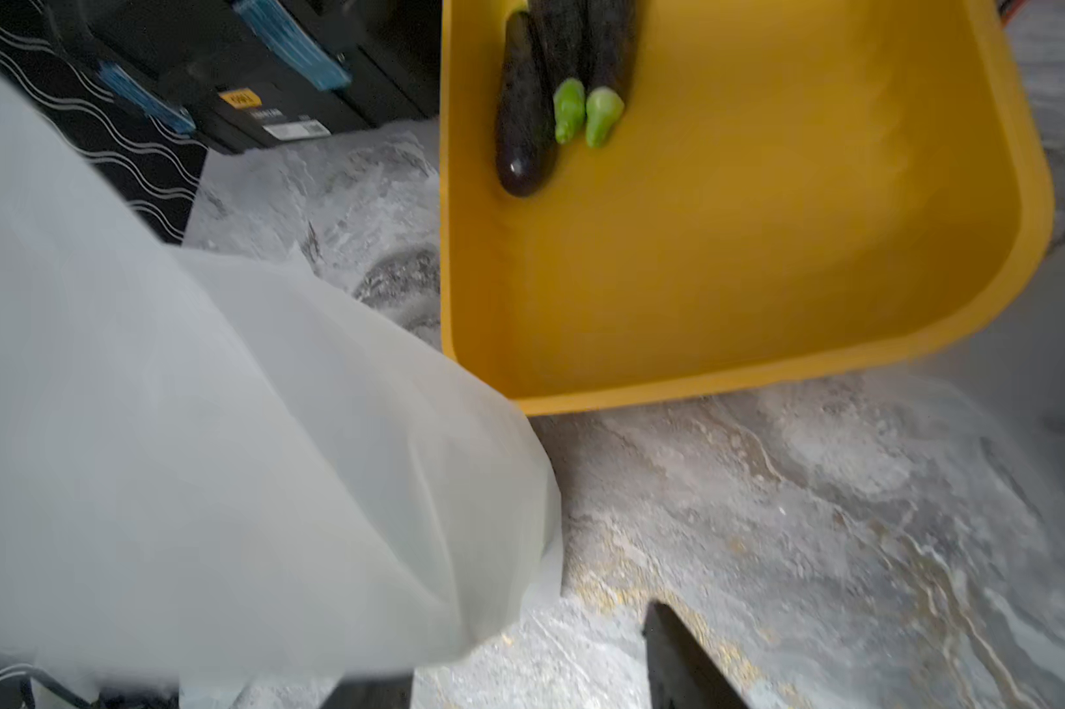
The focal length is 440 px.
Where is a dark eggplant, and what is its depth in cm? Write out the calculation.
Location: (525, 109)
Endpoints: (499, 104), (552, 103)
Size in the image = √((552 - 499)² + (104 - 103)²) = 53 px
Real size ≈ 3.6 cm
Depth = focal length · real size / size in the image = 440 · 3.6 / 53 = 29.9 cm
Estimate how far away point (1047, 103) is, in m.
0.201
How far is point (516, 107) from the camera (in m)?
0.296
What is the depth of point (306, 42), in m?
0.316
